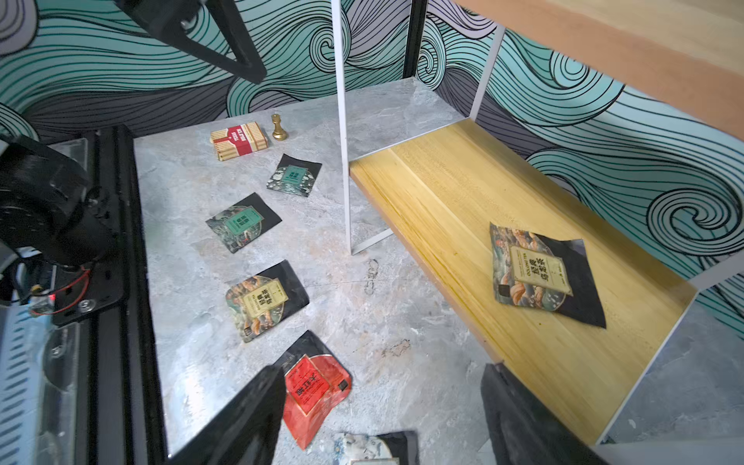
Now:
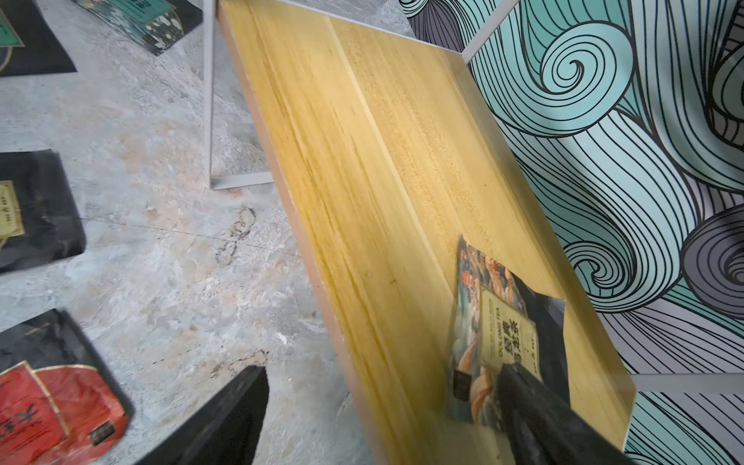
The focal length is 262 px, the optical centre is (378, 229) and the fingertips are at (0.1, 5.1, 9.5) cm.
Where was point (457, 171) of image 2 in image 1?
[481, 189]
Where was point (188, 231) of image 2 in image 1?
[347, 280]
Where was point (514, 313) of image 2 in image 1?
[539, 254]
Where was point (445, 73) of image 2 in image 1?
[460, 137]
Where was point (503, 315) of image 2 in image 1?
[529, 256]
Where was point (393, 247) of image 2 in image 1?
[452, 239]
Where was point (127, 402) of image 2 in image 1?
[348, 371]
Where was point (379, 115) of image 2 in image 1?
[427, 181]
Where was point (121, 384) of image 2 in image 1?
[342, 363]
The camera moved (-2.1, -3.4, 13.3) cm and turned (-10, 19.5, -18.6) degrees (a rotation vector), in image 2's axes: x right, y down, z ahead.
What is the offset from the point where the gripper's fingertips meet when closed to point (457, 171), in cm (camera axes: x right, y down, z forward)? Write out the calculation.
Match in image 1: (481, 189)
Lens distortion: small
With the camera's turn undone = (481, 189) rotated by (10, -19.5, 18.6) degrees = (404, 166)
Parallax in x = 404 - 457 = -53 px
Pixels from centre = 404 - 378 = 26 px
Depth = (focal length × move right - pixels from centre × move ahead) / parallax = (262 × (-2.1) - 26 × 13.3) / (-53) = (-550.2 - 345.8) / (-53) = -896 / (-53) = 16.9 cm
Right of the camera ≈ 5.1 cm
Down from the camera ≈ -3.5 cm
Offset = (right, down, depth) - fingertips = (5.1, -3.5, 16.9) - (0.1, 5.1, 9.5) = (5.0, -8.6, 7.4) cm
Is that point where the fingertips would close? no
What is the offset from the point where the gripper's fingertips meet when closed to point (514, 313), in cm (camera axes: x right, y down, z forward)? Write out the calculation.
Match in image 1: (539, 254)
Lens distortion: small
With the camera's turn undone = (539, 254) rotated by (10, -19.5, 18.6) degrees = (427, 238)
Parallax in x = 427 - 514 = -87 px
Pixels from centre = 427 - 378 = 49 px
Depth = (focal length × move right - pixels from centre × move ahead) / parallax = (262 × (-2.1) - 49 × 13.3) / (-87) = (-550.2 - 651.7) / (-87) = -1201.9 / (-87) = 13.8 cm
Right of the camera ≈ 7.1 cm
Down from the camera ≈ 4.1 cm
Offset = (right, down, depth) - fingertips = (7.1, 4.1, 13.8) - (0.1, 5.1, 9.5) = (7.0, -1.0, 4.3) cm
Is that point where the fingertips would close? no
